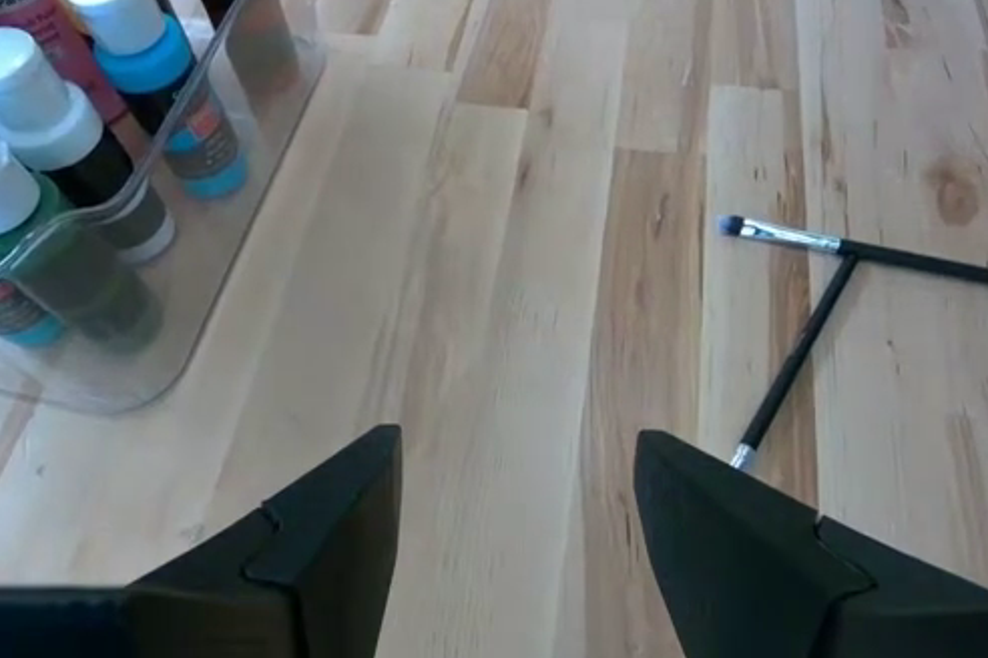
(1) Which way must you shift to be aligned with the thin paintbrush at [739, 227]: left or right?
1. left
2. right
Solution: 2
